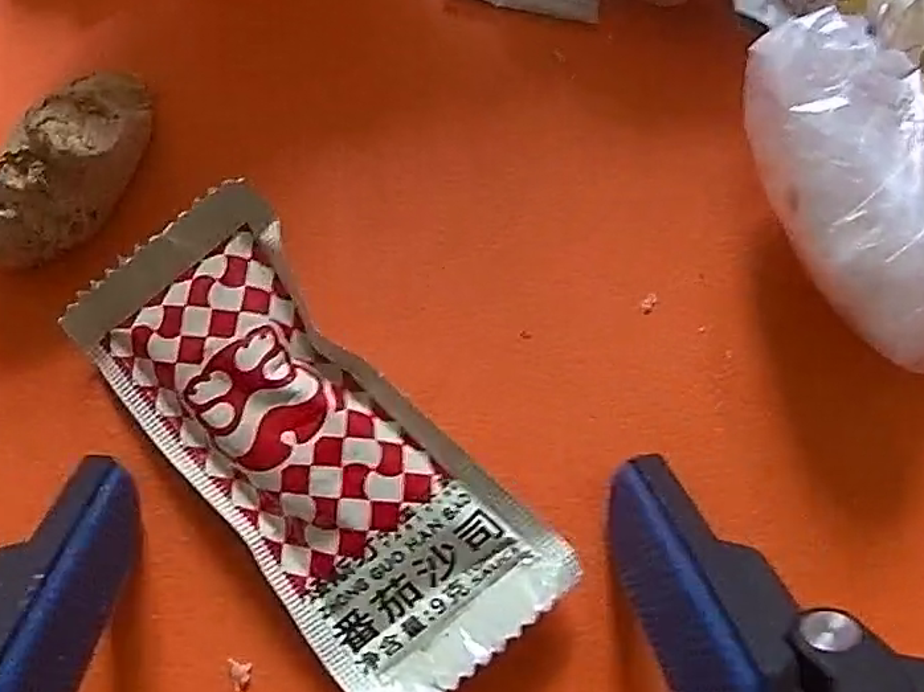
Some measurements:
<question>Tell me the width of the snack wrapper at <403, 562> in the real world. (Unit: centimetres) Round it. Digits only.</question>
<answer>3</answer>
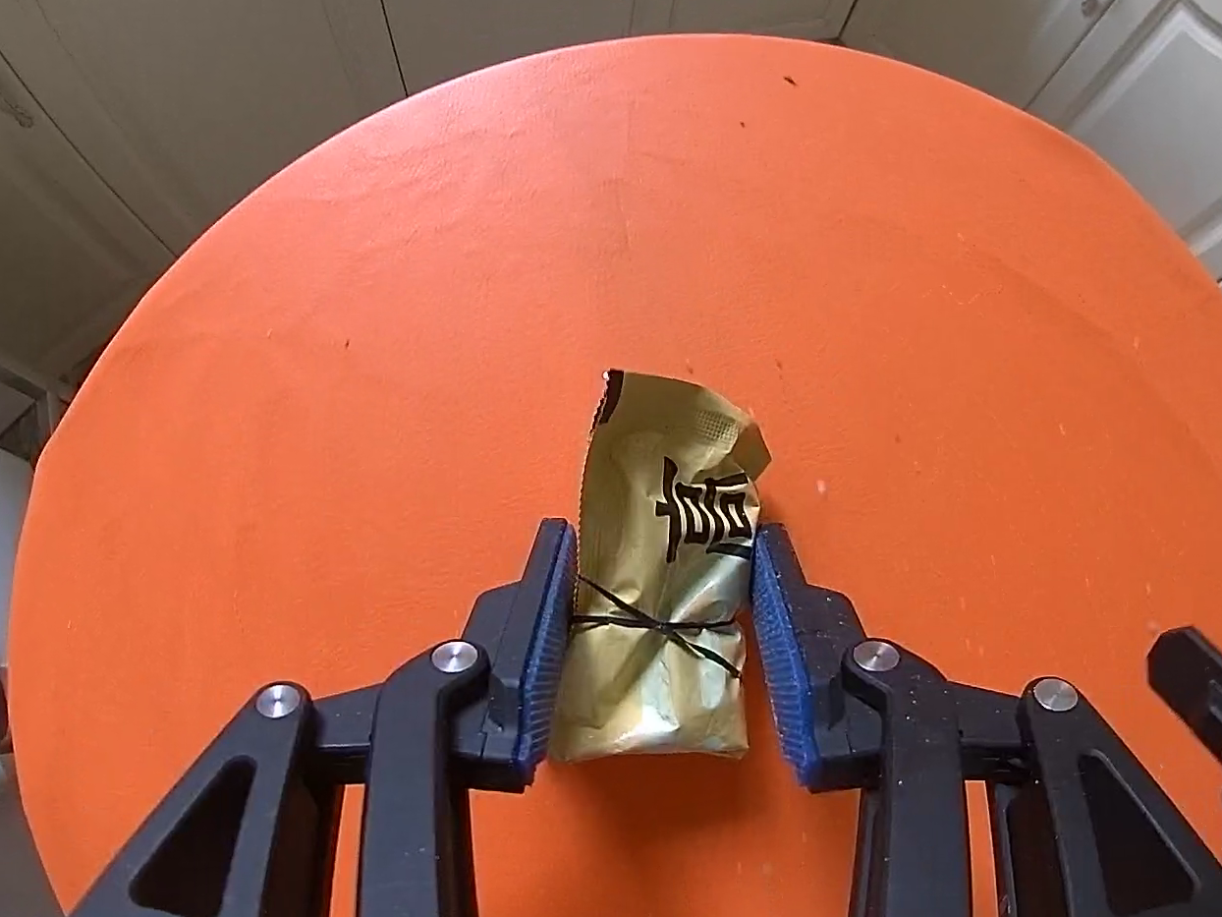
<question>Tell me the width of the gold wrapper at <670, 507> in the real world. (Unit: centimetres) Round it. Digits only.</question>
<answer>3</answer>
